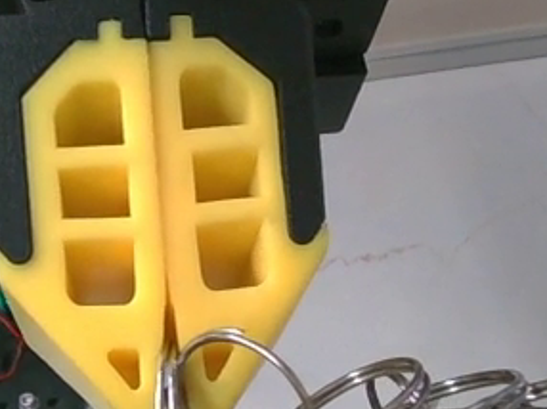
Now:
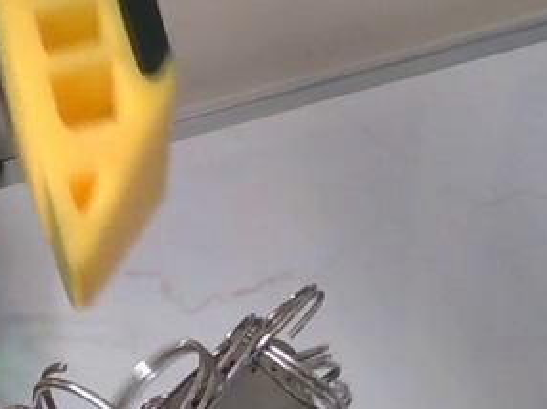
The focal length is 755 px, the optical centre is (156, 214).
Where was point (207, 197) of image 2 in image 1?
[343, 153]
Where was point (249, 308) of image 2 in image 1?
[374, 275]
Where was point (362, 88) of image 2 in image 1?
[526, 57]
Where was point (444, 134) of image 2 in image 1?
out of view
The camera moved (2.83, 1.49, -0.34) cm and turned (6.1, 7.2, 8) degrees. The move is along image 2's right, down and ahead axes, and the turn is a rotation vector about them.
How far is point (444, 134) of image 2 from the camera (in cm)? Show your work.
Same point in image 1: out of view, so can't triangulate
Estimated depth ≈ 64.0 cm
